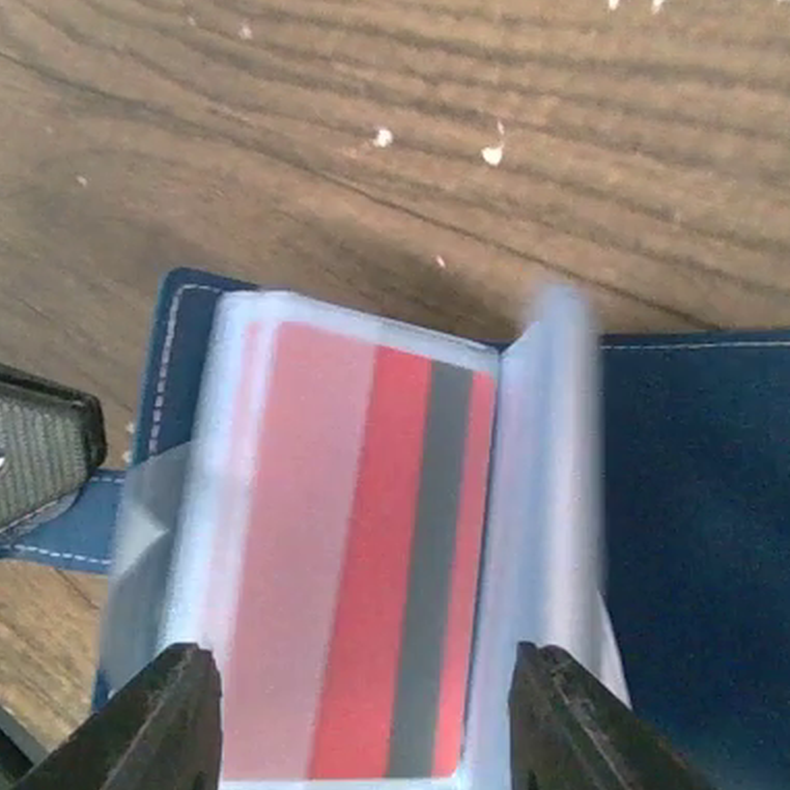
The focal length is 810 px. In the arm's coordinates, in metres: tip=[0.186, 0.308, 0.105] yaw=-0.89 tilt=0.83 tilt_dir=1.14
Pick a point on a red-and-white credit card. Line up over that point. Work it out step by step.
Red-and-white credit card: at (368, 560)
Going straight down, the gripper lands at: (550, 670)
Gap right in the picture ≈ -0.021 m
Gap up in the picture ≈ 0.021 m
Picture right, in the arm's axes = (cos(yaw), sin(yaw)) = (cos(-0.89), sin(-0.89)) = (0.629, -0.777)
Picture up, in the arm's axes = (-sin(yaw), cos(yaw)) = (0.777, 0.629)
Move = gap right × picture right + gap up × picture up = -0.021 × (0.629, -0.777) + 0.021 × (0.777, 0.629) = (0.003, 0.030) m
New position = tip + move = (0.186, 0.308) + (0.003, 0.030) = (0.189, 0.338) m
Length of the move = √(0.003² + 0.030²) = 0.030 m
Lined up before the move (within 0.02 m)? 0.030 ≥ 0.02, so no
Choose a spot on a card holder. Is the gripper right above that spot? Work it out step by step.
Card holder: at (741, 531)
Going straight down, the gripper lands at: (550, 670)
Gap right in the picture ≈ 0.041 m
Gap up in the picture ≈ 0.026 m
Picture right, in the arm's axes = (cos(yaw), sin(yaw)) = (cos(-0.89), sin(-0.89)) = (0.629, -0.777)
Picture up, in the arm's axes = (-sin(yaw), cos(yaw)) = (0.777, 0.629)
Move = gap right × picture right + gap up × picture up = 0.041 × (0.629, -0.777) + 0.026 × (0.777, 0.629) = (0.046, -0.016) m
New position = tip + move = (0.186, 0.308) + (0.046, -0.016) = (0.232, 0.292) m
Length of the move = √(0.046² + (-0.016)²) = 0.049 m
Lined up (within 0.02 m)? 0.049 ≥ 0.02, so no
